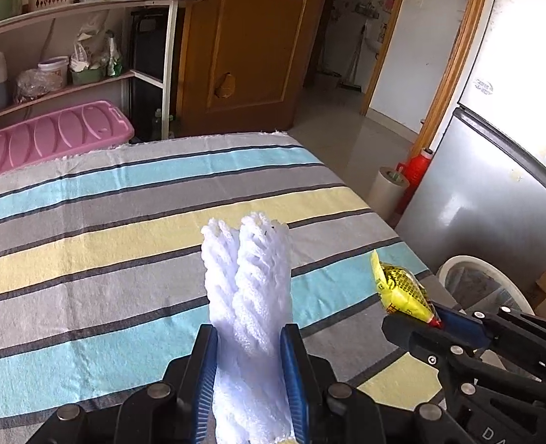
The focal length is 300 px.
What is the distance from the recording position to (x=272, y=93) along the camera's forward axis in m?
1.49

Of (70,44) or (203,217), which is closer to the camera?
(203,217)

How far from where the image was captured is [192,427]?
61 millimetres

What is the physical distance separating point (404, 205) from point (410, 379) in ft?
3.34

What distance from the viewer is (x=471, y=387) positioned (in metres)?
0.09

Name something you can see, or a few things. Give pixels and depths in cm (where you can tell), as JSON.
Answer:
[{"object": "wooden door", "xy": [255, 18], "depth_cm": 110.4}, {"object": "white foam net sleeve", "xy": [250, 294]}, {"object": "silver fridge", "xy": [525, 132]}, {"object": "pink tub", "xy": [53, 137], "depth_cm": 69.4}, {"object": "striped tablecloth", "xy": [33, 265], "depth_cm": 19.0}]

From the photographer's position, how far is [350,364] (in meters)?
0.20

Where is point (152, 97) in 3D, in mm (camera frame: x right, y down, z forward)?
(-471, -513, 1079)

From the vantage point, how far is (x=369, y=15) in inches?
114.64

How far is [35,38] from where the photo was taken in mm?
727

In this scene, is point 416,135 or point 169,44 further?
point 416,135

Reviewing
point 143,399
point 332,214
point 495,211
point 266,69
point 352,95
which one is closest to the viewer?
point 143,399

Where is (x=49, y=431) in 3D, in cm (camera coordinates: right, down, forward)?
(-5.5, 5.1, 4.6)

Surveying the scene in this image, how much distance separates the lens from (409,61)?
2.05 m

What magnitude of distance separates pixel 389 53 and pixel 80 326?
8.969ft

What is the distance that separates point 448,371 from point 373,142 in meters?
2.14

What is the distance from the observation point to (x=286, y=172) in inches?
14.75

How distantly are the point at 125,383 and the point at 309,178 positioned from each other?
305 millimetres
